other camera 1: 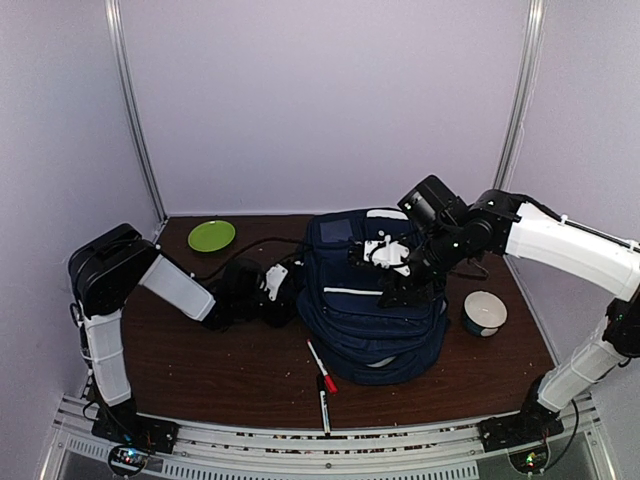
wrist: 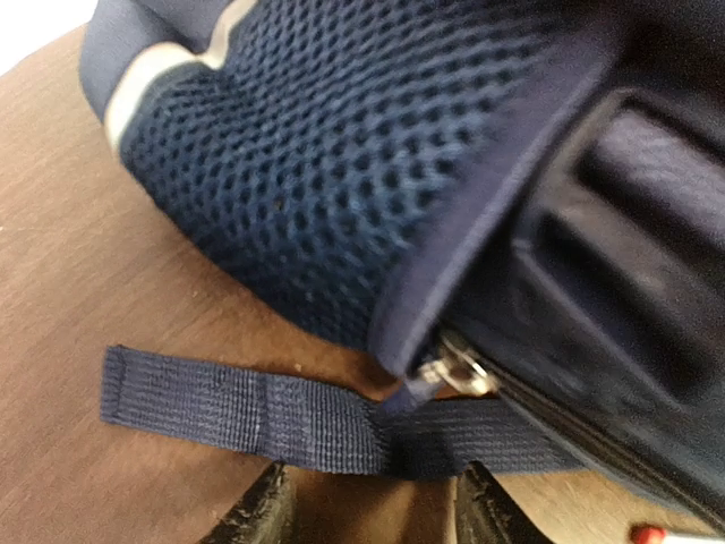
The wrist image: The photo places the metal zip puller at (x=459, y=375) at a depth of 67 millimetres.
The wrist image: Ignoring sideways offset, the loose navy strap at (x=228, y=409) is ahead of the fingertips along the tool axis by 16 millimetres.
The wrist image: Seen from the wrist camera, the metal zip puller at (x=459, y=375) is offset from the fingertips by 15 millimetres right.
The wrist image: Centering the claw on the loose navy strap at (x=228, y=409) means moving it 44 millimetres left and 10 millimetres up.
